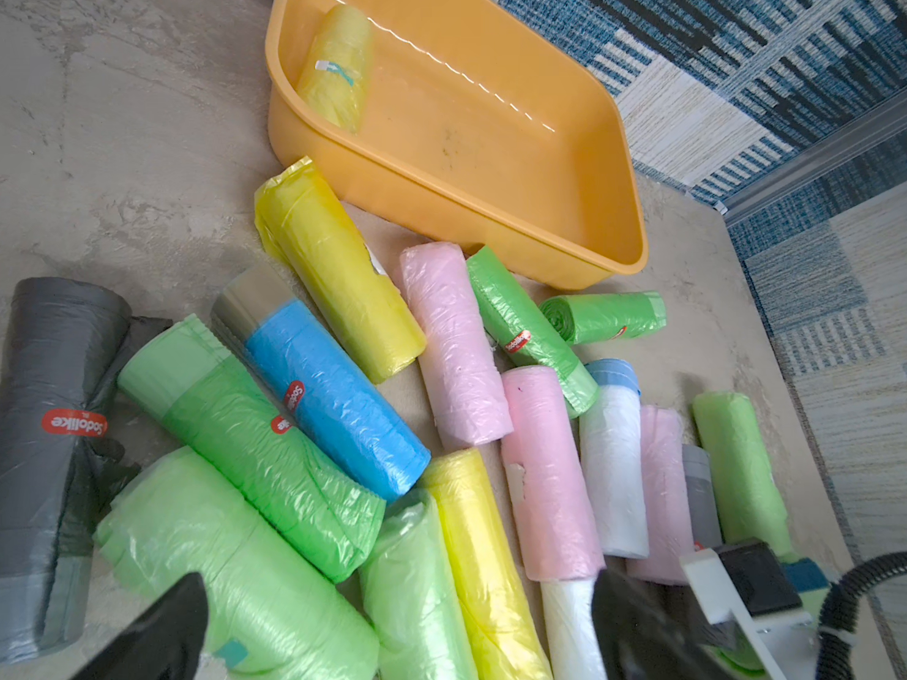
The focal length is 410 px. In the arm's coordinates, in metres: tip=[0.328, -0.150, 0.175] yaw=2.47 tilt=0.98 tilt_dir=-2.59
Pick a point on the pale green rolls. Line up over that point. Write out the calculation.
Pale green rolls: at (248, 602)
Going straight down, the gripper lands at: (289, 571)
Gap right in the image ~ -0.017 m
Gap up in the image ~ -0.011 m
Image right, in the arm's axes = (cos(yaw), sin(yaw)) = (cos(2.47), sin(2.47)) = (-0.783, 0.622)
Image up, in the arm's axes = (-sin(yaw), cos(yaw)) = (-0.622, -0.783)
Move = gap right * image right + gap up * image up = -0.017 * (-0.783, 0.622) + (-0.011) * (-0.622, -0.783) = (0.020, -0.002) m
Target = tip + move = (0.328, -0.150) + (0.020, -0.002) = (0.348, -0.152) m
Length of the move = sqrt(0.020**2 + (-0.002)**2) = 0.02010 m
Lined up to begin with (within 0.02 m)? 0.02010 >= 0.02, so no
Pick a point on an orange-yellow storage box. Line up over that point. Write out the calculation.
Orange-yellow storage box: at (502, 157)
Going straight down, the gripper lands at: (289, 571)
Gap right in the image ~ 0.184 m
Gap up in the image ~ 0.360 m
Image right, in the arm's axes = (cos(yaw), sin(yaw)) = (cos(2.47), sin(2.47)) = (-0.783, 0.622)
Image up, in the arm's axes = (-sin(yaw), cos(yaw)) = (-0.622, -0.783)
Move = gap right * image right + gap up * image up = 0.184 * (-0.783, 0.622) + 0.360 * (-0.622, -0.783) = (-0.368, -0.167) m
Target = tip + move = (0.328, -0.150) + (-0.368, -0.167) = (-0.040, -0.317) m
Length of the move = sqrt((-0.368)**2 + (-0.167)**2) = 0.404 m
Lined up to begin with (within 0.02 m)? 0.404 >= 0.02, so no
